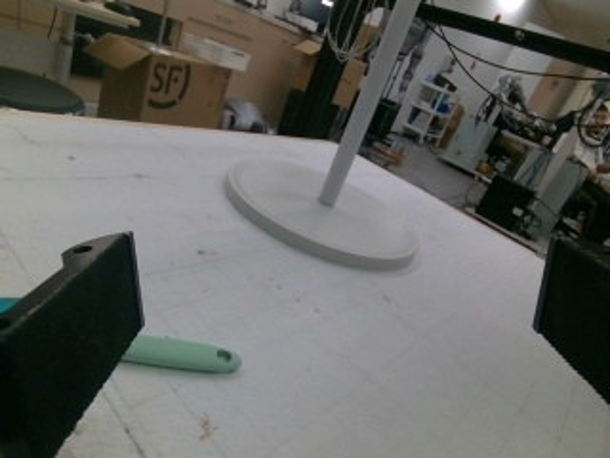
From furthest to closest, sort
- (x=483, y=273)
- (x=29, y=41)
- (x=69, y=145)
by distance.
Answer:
1. (x=29, y=41)
2. (x=483, y=273)
3. (x=69, y=145)

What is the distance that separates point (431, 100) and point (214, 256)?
4550mm

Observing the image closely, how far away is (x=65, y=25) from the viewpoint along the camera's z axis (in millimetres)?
1671

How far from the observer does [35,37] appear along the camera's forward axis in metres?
1.652

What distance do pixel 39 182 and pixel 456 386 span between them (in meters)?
0.315

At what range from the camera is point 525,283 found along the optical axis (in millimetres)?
476

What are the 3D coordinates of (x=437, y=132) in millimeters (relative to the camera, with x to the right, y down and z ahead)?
(1434, -1043, 4497)

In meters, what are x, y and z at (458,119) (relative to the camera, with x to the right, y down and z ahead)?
(1.635, -1.169, 4.424)

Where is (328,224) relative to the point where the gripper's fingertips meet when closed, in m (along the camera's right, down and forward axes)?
(0.015, -0.012, 0.272)

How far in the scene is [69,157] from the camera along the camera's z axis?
342mm

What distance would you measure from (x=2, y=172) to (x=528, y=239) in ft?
10.508

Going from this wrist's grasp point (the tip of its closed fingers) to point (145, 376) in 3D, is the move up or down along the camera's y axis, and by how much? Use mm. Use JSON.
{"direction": "down", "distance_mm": 58}

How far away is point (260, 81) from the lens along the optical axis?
316.5 cm

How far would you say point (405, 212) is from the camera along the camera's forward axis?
553 mm

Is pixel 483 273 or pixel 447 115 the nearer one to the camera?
pixel 483 273

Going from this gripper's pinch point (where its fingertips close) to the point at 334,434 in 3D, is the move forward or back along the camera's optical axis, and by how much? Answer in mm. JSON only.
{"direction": "forward", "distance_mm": 79}

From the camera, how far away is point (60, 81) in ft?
5.708

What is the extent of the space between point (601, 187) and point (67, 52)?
363.9 centimetres

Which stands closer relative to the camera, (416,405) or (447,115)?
(416,405)

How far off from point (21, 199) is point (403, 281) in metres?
0.295

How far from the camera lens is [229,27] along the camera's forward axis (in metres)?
2.809

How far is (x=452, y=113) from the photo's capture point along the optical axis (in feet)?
14.460

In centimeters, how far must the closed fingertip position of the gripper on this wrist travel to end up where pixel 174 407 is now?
11.1

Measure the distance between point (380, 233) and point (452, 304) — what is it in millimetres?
96

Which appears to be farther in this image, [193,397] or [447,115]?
[447,115]

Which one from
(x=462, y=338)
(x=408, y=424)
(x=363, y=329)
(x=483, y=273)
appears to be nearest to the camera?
(x=408, y=424)

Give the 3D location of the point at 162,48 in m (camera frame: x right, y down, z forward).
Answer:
(-0.616, -0.783, 1.777)
